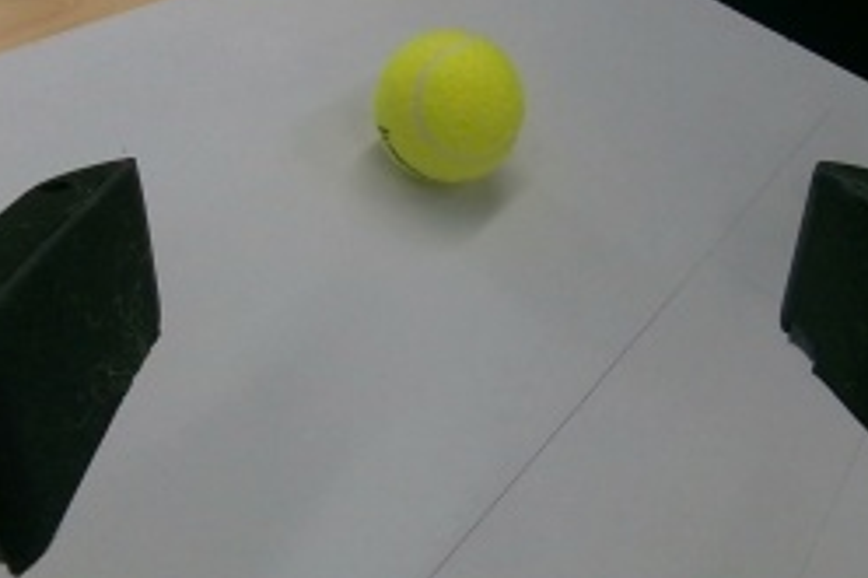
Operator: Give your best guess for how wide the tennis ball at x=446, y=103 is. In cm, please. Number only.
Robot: 6.2
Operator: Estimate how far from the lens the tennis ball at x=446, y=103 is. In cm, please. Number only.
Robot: 30.6
